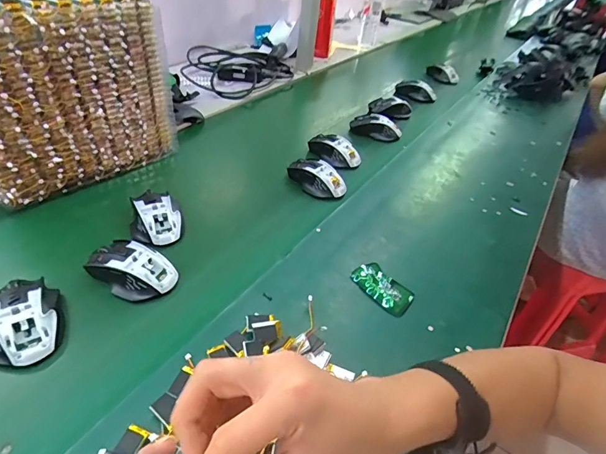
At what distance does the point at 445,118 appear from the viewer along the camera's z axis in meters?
1.00

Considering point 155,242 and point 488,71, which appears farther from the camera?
point 488,71

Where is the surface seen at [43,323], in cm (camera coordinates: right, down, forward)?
(-28.1, 10.5, 43.1)

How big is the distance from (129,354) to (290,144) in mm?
989

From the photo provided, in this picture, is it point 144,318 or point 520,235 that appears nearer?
point 144,318

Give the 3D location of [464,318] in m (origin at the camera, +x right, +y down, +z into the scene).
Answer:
(0.214, 0.121, 0.526)

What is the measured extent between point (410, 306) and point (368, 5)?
1.38 metres

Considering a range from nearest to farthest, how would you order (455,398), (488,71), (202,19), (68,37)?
(455,398) → (68,37) → (202,19) → (488,71)

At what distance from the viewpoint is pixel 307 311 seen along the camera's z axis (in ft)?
1.63

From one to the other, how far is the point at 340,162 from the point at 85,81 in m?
0.46

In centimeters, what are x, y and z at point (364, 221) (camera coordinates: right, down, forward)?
(10.0, -0.9, 64.4)

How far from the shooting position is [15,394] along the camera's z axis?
1.297ft

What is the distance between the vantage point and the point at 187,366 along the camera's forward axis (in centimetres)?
41.5

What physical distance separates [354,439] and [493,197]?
663mm

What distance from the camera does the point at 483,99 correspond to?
47.89 inches

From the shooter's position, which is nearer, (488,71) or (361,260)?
(361,260)

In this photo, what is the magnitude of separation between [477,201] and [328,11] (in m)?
0.91

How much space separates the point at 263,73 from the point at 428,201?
653 millimetres

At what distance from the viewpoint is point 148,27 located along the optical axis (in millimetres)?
638

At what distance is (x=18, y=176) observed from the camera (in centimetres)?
58.0

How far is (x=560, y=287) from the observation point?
3.783 ft

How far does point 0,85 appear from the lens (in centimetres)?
51.4

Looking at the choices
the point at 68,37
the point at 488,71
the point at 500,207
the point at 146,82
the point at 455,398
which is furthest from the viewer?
the point at 488,71
